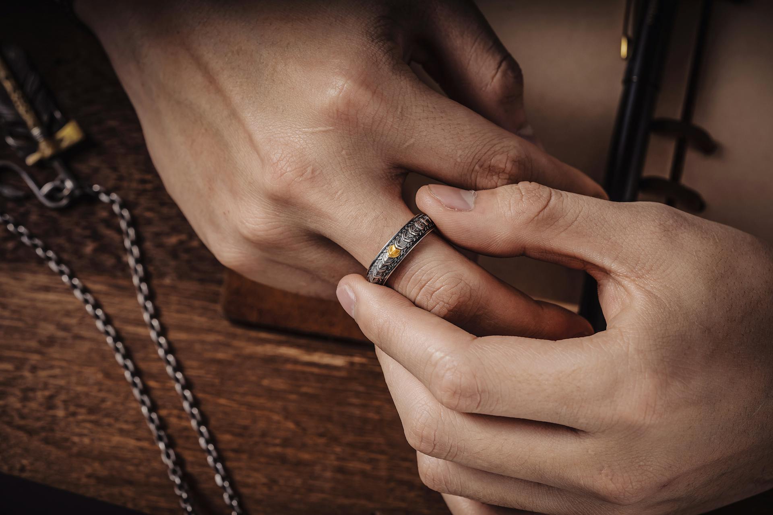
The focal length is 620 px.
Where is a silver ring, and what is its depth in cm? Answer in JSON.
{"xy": [399, 248], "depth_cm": 14.9}
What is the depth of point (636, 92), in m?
0.217
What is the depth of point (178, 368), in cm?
21.8
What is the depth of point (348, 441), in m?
0.210
